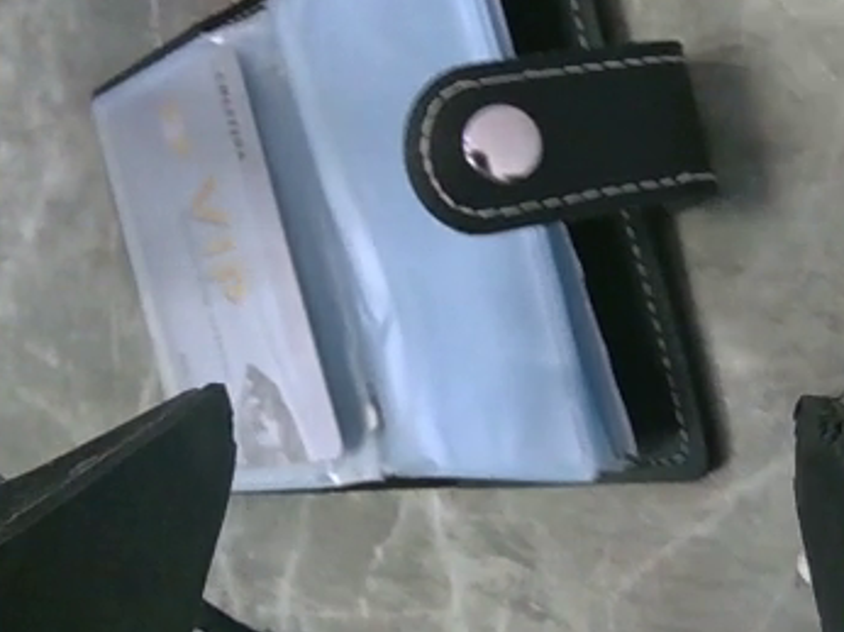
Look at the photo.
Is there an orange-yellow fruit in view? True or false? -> false
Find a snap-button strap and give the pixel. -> column 559, row 140
